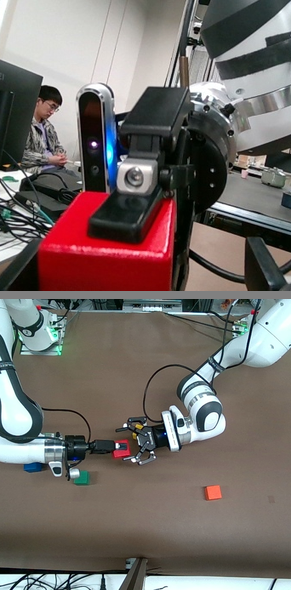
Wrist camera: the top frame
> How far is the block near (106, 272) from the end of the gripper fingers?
The fingertips are 5.0 cm from the block near (106, 272).
